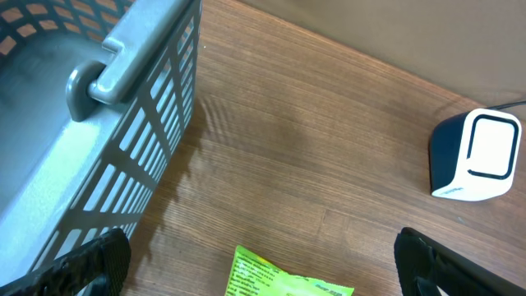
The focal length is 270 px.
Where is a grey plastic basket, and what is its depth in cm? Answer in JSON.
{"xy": [97, 78], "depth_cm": 11.8}
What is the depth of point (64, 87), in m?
0.346
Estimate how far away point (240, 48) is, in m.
0.431
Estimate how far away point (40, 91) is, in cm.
34.0
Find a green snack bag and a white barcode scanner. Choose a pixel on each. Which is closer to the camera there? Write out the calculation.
Green snack bag: at (258, 279), depth ≈ 30.9 cm
White barcode scanner: at (475, 138), depth ≈ 35.7 cm
Compare the depths: 30.9 < 35.7
Closer to the camera: green snack bag
